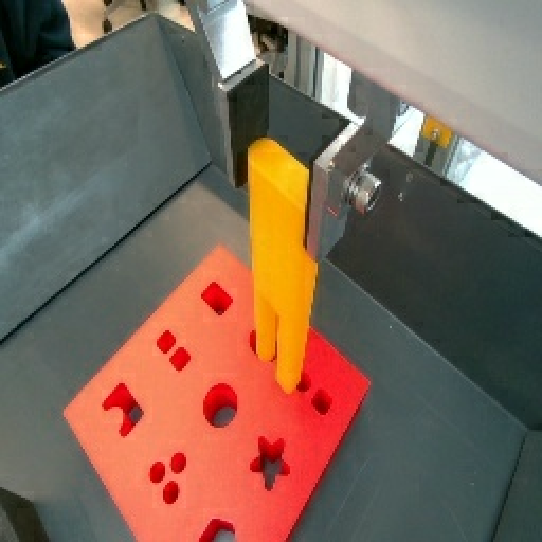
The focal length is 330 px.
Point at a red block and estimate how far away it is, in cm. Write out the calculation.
Location: (193, 435)
Opposite edges: (127, 344), (303, 505)
Span in pixels = √((303 − 127)² + (505 − 344)²) = 239 px
True span ≈ 22.7 cm
Distance from the camera = focal length × true span ÷ span in pixels = 330 × 22.7 ÷ 239 = 31.3 cm
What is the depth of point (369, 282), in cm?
45.0
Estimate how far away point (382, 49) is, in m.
0.07
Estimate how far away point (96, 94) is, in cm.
50.3
